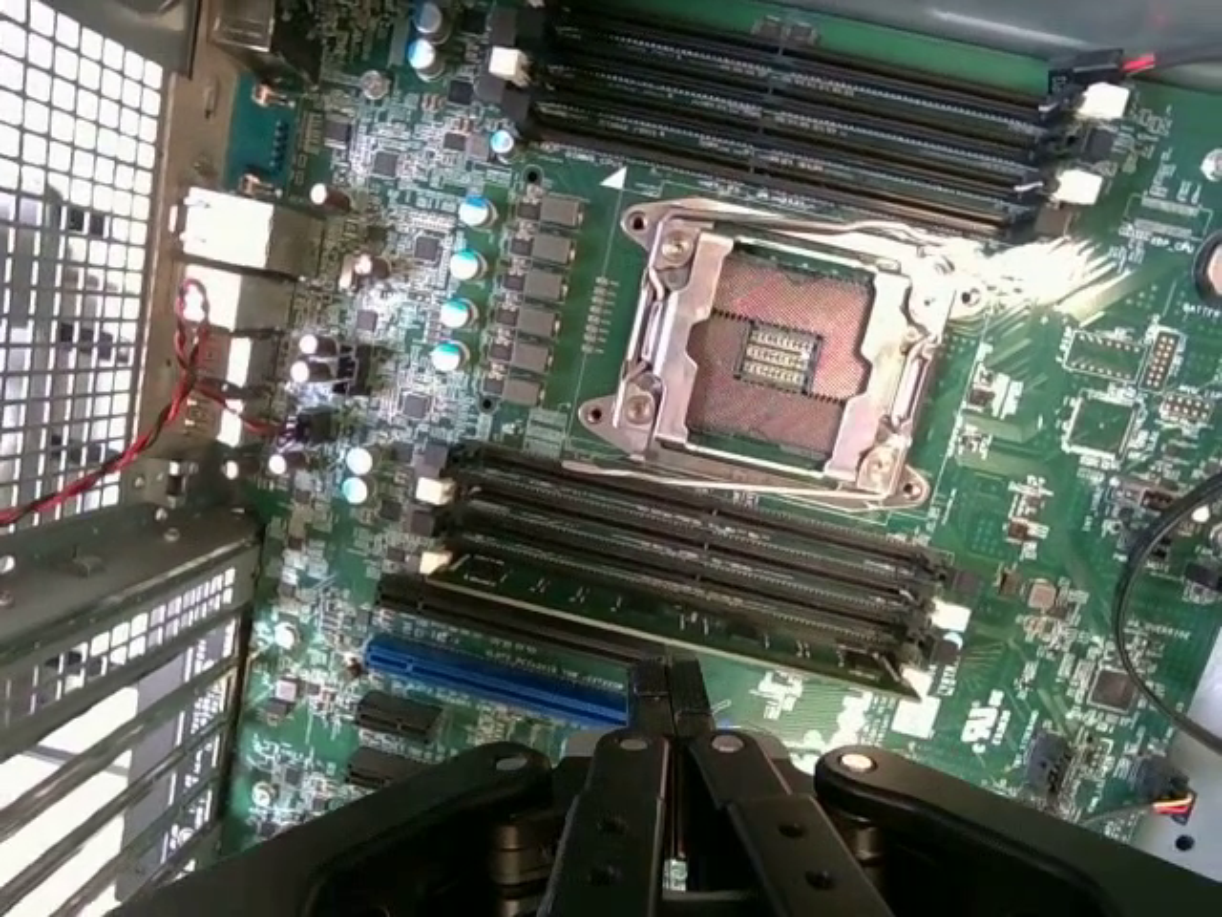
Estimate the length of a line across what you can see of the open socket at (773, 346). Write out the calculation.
Actual size ≈ 8.3 cm
Endpoints: (634, 323), (931, 373)
Apparent size = √((931 − 634)² + (373 − 323)²) = 301 px
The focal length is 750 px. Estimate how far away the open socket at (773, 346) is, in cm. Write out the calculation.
Distance = focal length × actual size ÷ apparent size = 750 × 8.3 ÷ 301 = 20.7 cm
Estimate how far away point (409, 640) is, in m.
0.239
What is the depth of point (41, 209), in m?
0.155
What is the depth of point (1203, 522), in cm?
20.7
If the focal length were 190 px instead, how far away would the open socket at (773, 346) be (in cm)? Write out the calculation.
Distance = focal length × actual size ÷ apparent size = 190 × 8.3 ÷ 301 = 5.2 cm
